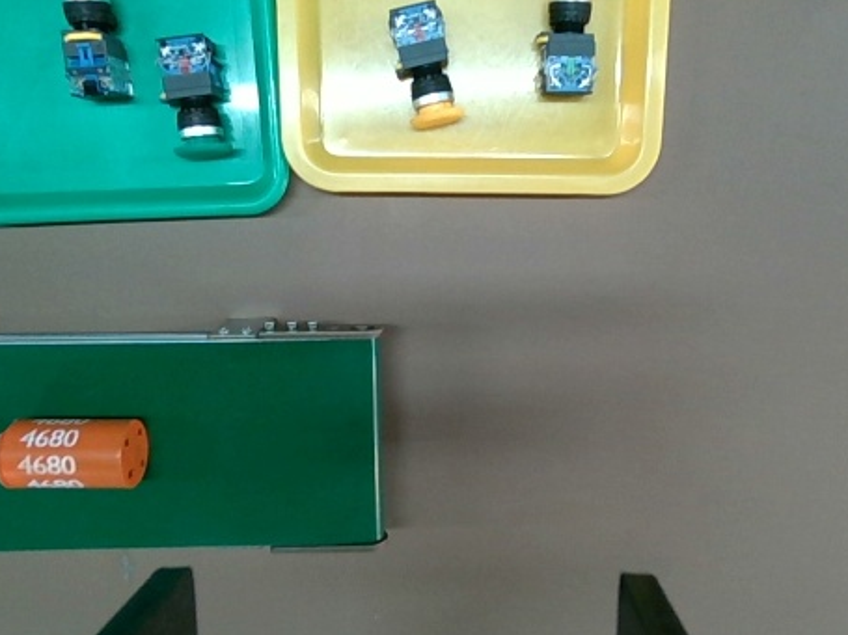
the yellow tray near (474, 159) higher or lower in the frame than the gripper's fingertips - higher
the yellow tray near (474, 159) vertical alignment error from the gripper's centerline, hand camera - 5.6 inches up
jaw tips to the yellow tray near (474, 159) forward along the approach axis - 15.1 inches
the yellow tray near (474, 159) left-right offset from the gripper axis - 0.9 inches right
